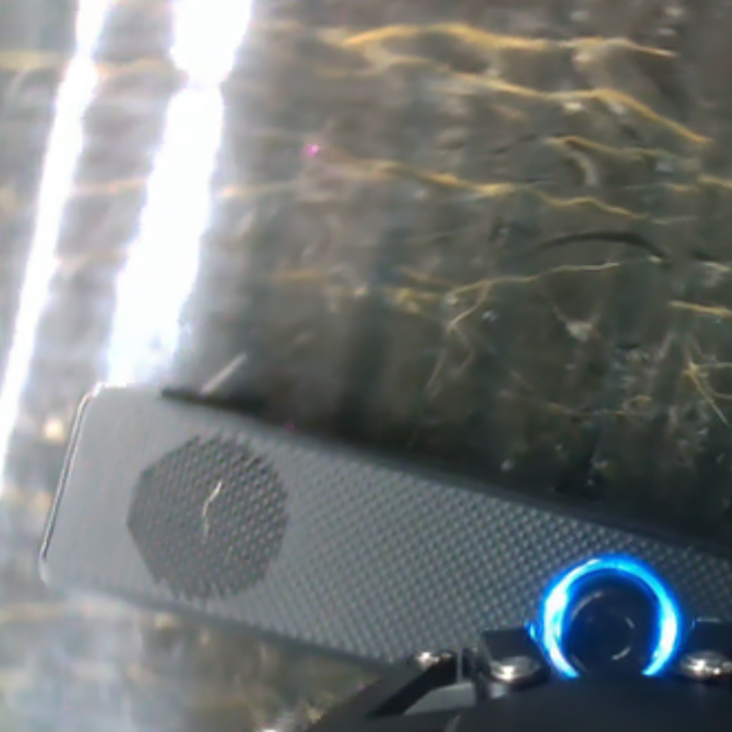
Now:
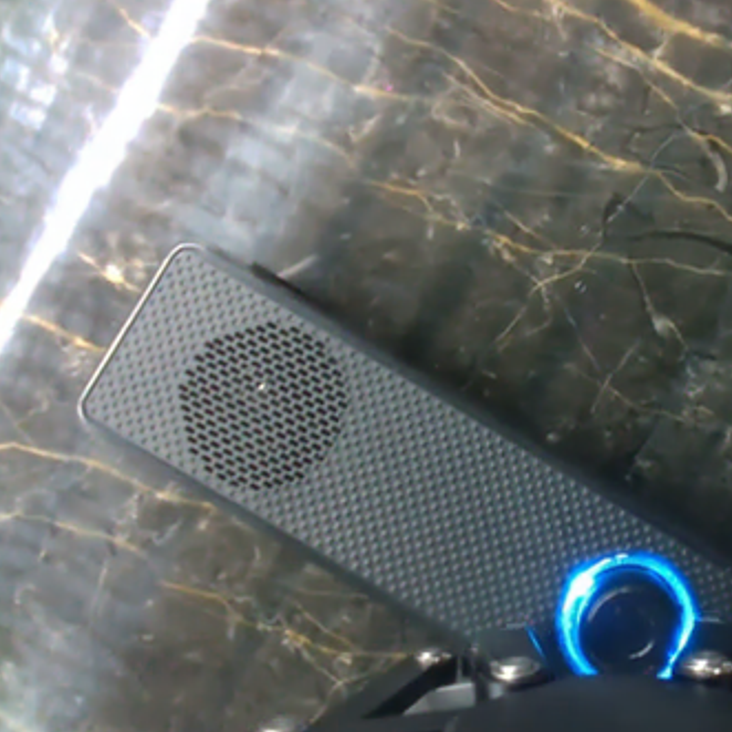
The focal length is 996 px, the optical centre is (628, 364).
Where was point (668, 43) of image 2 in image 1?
[499, 60]
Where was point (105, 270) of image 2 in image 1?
[44, 430]
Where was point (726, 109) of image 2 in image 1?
[574, 106]
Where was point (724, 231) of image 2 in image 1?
[609, 222]
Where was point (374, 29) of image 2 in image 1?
[220, 132]
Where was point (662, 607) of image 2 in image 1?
[631, 601]
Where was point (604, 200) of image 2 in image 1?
[487, 227]
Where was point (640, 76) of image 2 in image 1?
[482, 100]
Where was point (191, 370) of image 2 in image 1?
[133, 503]
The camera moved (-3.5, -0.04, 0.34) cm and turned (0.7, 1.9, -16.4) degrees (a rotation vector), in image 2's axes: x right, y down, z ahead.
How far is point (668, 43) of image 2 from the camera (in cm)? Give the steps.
Match in image 1: (499, 60)
Lens distortion: small
Without the rotation = (499, 60) rotated by (-0.7, -1.9, 16.4) degrees = (556, 43)
Disparity in x = 556 - 668 = -112 px
Pixels from centre = 556 - 628 = -72 px
Depth = (focal length * move right - pixels from centre * move ahead) / disparity = (996 * (-3.5) - (-72) * 0.34) / (-112) = (-3486 - (-24.48)) / (-112) = -3461.52 / (-112) = 30.9 cm
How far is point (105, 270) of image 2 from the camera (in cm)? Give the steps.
Match in image 1: (44, 430)
Lens distortion: small
Without the rotation = (44, 430) rotated by (-0.7, -1.9, 16.4) degrees = (3, 268)
Disparity in x = 3 - 105 = -102 px
Pixels from centre = 3 - 628 = -625 px
Depth = (focal length * move right - pixels from centre * move ahead) / disparity = (996 * (-3.5) - (-625) * 0.34) / (-102) = (-3486 - (-212.5)) / (-102) = -3273.5 / (-102) = 32.1 cm
